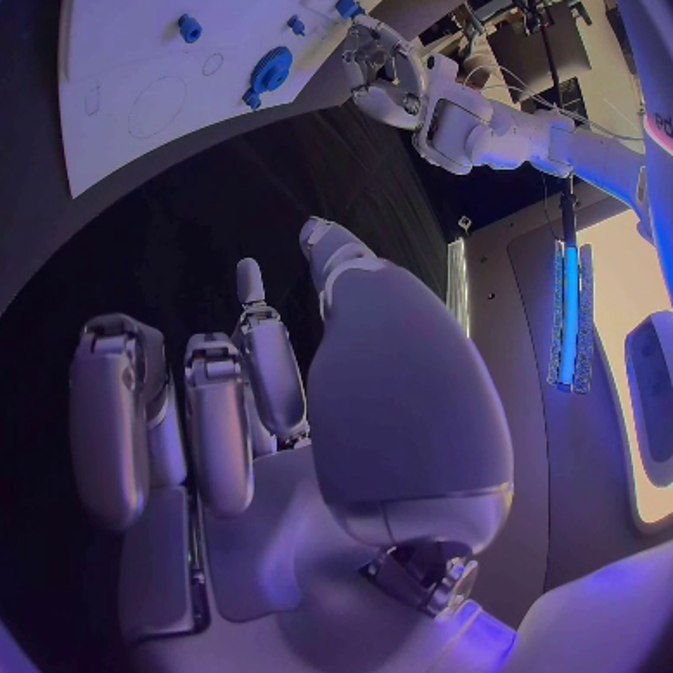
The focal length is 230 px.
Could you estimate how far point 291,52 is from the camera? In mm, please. 210 mm
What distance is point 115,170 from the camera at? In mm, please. 145 mm
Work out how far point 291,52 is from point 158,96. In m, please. 0.188 m
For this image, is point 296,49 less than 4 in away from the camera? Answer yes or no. no
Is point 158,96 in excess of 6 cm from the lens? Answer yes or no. yes
